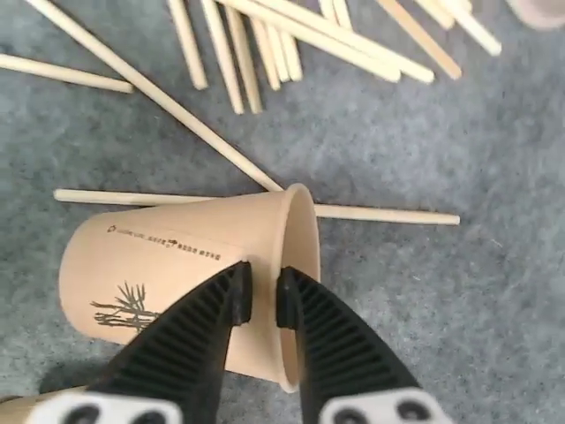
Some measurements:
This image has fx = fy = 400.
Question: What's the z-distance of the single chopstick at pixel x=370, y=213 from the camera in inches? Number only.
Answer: 7.9

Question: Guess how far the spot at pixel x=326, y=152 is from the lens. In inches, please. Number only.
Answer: 7.6

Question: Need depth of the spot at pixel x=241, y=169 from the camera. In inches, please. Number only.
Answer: 7.6

